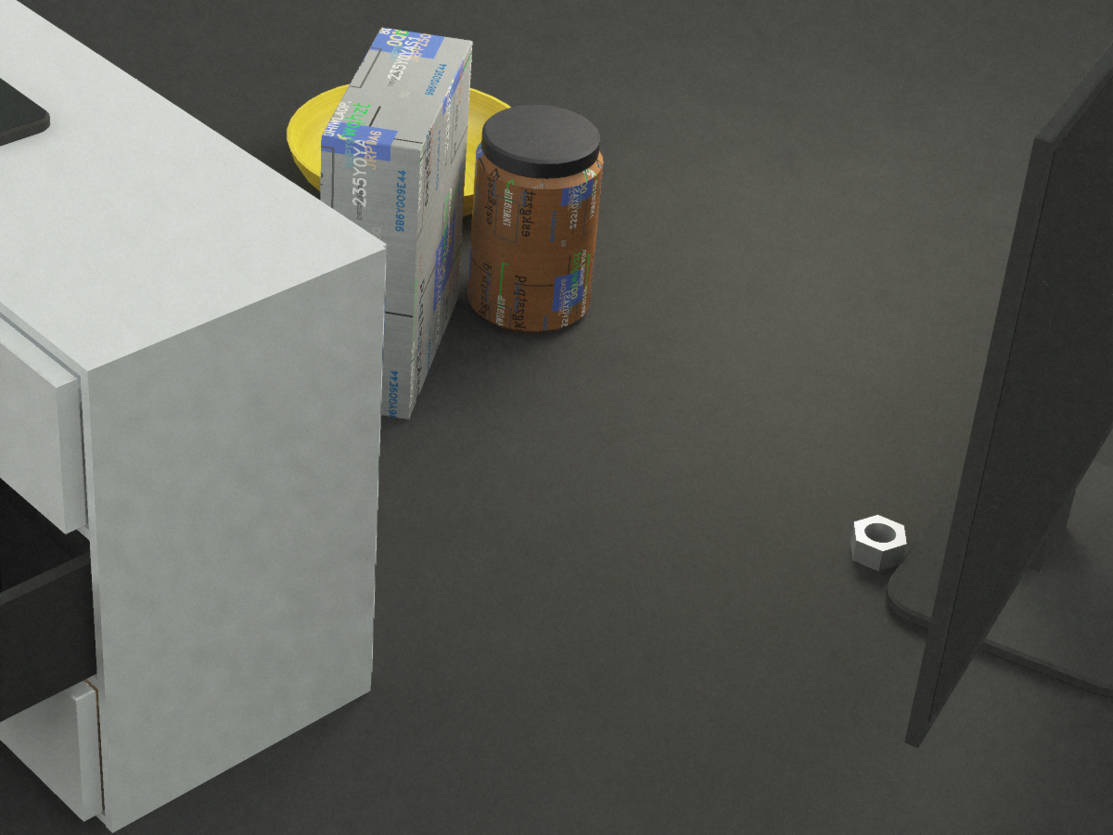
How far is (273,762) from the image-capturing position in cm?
133.0

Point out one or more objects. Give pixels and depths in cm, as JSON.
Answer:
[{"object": "box", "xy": [405, 189], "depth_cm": 150.0}, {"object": "jar", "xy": [534, 218], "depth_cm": 163.7}]

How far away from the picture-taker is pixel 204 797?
4.279 feet

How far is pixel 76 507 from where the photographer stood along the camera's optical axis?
1.153m

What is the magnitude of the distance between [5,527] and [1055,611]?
639mm

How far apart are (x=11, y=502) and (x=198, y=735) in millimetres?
171

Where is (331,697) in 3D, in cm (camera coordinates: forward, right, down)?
(135.9, -12.9, 16.1)

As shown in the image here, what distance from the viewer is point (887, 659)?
56.66 inches

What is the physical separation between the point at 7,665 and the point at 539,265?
1.957 feet

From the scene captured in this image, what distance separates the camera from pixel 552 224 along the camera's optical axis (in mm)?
1642

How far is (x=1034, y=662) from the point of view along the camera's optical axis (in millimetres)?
1435

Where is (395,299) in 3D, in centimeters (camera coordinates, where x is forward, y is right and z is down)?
(154.9, -10.5, -7.7)

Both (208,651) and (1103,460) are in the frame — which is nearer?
(208,651)

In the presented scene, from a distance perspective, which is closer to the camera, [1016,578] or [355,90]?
[1016,578]

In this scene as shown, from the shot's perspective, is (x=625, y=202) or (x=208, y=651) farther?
(x=625, y=202)

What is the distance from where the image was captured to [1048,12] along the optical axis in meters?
2.196

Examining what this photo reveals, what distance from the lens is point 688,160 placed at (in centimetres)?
192.2

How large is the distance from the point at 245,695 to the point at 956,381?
24.60 inches
